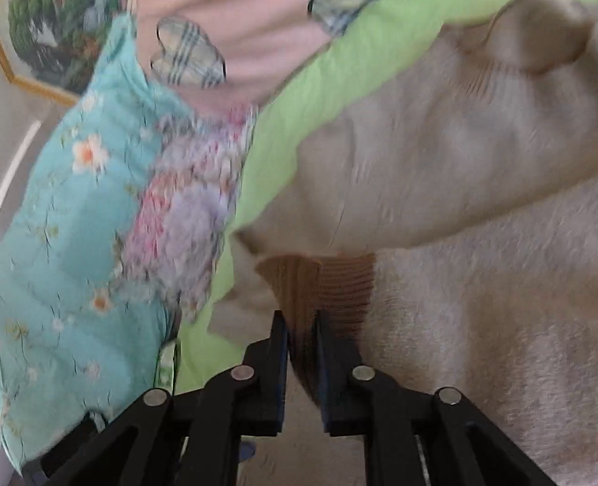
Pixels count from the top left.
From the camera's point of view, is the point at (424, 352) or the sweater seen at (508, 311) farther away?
The point at (424, 352)
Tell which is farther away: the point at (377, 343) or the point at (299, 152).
The point at (299, 152)
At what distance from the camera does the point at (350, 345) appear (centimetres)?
8.8cm
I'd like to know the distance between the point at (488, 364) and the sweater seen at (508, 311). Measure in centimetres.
2.6cm
